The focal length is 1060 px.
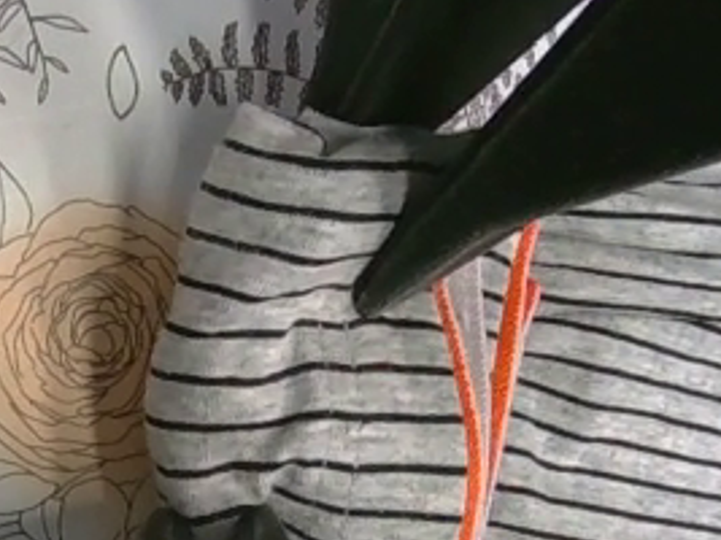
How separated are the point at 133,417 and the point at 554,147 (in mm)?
70

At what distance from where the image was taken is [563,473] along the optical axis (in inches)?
7.31

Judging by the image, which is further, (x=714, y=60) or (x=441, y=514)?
(x=441, y=514)

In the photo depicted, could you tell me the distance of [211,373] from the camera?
0.14m

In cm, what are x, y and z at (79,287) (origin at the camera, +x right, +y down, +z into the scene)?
(-3.8, 0.2, 14.2)

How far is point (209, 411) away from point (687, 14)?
0.07 metres

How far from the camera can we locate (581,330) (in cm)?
18.6

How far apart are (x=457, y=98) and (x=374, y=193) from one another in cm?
1.8

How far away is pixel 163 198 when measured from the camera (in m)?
0.15

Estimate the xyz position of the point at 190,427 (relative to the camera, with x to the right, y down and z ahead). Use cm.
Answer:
(-2.2, 2.1, 13.7)

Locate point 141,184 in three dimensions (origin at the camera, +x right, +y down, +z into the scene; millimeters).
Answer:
(-30, -12, 147)

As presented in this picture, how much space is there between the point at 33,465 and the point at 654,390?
11.2 centimetres

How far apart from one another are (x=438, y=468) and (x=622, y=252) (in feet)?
0.18

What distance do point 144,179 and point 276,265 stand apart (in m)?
0.03

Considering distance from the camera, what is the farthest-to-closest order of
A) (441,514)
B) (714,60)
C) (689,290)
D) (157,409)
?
(689,290) > (441,514) > (157,409) > (714,60)

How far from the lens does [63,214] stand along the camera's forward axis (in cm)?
14.0

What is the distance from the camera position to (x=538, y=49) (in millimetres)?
185

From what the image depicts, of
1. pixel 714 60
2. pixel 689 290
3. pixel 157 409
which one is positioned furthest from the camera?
pixel 689 290

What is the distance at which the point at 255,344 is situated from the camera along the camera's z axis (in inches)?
5.46

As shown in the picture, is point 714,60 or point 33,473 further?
point 33,473

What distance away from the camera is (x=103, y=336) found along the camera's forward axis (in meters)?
0.14

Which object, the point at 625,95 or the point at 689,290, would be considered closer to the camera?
the point at 625,95

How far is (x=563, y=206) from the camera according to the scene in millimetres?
115
